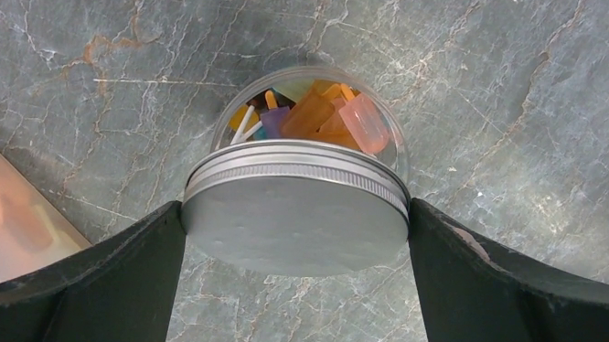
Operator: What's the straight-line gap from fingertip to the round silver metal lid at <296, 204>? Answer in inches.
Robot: 0.8 inches
